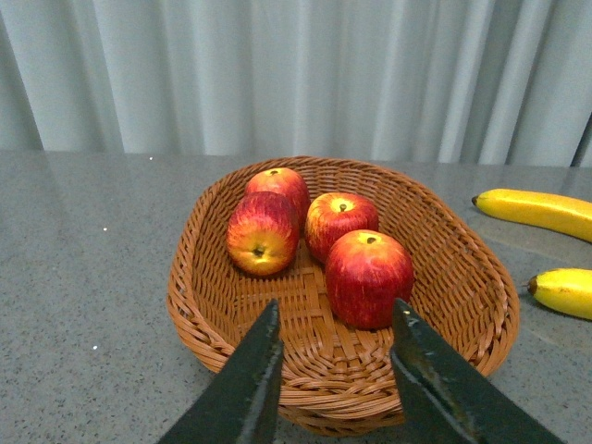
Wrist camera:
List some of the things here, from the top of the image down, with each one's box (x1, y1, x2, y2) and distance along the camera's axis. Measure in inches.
- brown wicker basket: [166, 156, 519, 436]; 9.6 in
- red apple: [245, 167, 311, 228]; 14.6 in
- yellow banana: [472, 189, 592, 241]; 17.1 in
- red apple: [226, 191, 300, 276]; 12.2 in
- red apple: [304, 192, 378, 263]; 12.9 in
- red apple: [326, 229, 414, 329]; 10.2 in
- yellow banana: [527, 268, 592, 320]; 12.1 in

